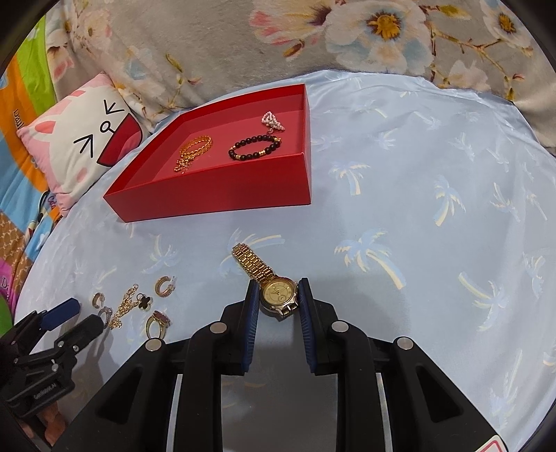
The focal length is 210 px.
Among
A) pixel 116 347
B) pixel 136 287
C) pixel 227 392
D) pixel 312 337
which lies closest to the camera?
pixel 312 337

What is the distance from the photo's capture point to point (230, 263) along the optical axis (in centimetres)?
15.7

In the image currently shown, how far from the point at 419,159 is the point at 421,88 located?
0.858 ft

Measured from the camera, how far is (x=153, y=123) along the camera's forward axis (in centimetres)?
52.2

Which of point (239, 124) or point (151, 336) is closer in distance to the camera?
point (151, 336)

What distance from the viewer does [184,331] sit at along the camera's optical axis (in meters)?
0.126

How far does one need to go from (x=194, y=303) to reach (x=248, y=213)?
9.0 centimetres

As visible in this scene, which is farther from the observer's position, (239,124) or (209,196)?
(239,124)

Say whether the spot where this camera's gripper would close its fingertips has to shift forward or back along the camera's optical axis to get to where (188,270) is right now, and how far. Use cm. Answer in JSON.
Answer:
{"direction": "forward", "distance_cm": 3.1}

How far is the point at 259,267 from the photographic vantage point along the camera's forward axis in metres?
0.144

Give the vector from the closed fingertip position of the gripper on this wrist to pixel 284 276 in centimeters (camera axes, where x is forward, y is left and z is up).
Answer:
(1.2, -0.2, 0.8)

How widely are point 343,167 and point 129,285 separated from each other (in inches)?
9.48

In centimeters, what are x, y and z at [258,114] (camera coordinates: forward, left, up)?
(33.7, 3.7, 21.1)

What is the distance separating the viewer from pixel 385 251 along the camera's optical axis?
0.135 meters

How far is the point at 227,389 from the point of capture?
98 millimetres

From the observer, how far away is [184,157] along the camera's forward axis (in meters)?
0.298

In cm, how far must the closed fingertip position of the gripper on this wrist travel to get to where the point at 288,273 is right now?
1.7

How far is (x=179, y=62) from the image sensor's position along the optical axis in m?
0.358

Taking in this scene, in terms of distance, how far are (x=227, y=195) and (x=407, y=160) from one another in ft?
0.603

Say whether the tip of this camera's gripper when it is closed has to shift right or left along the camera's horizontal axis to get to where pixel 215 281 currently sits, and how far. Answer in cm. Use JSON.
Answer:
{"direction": "left", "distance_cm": 4.7}

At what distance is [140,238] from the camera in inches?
7.94

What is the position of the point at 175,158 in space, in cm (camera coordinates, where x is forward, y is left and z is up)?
(31.3, 17.3, 12.6)

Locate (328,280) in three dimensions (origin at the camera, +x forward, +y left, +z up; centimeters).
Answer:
(13.3, -3.1, -3.0)

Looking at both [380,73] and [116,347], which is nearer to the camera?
[116,347]

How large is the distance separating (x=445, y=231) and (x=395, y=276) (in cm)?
6.2

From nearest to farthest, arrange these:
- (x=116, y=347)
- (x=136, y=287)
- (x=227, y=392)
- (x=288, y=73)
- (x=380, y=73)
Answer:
(x=227, y=392)
(x=116, y=347)
(x=136, y=287)
(x=380, y=73)
(x=288, y=73)
